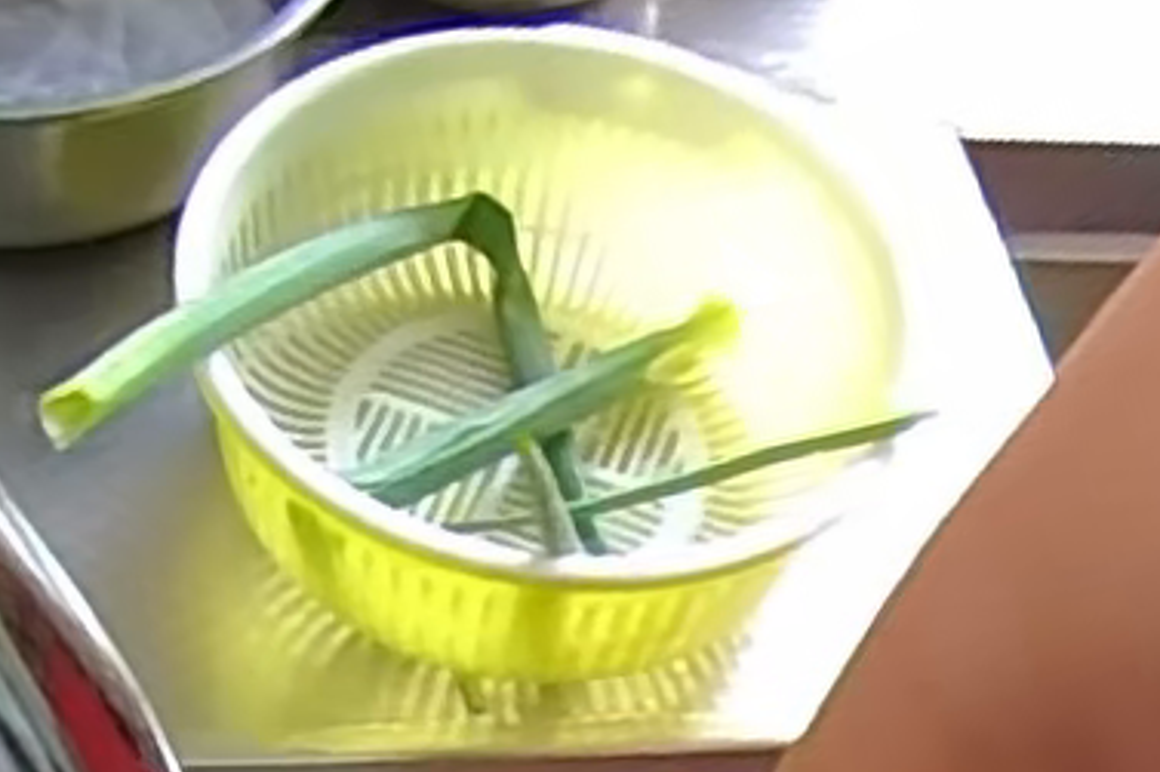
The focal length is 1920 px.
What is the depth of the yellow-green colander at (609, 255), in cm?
56.5
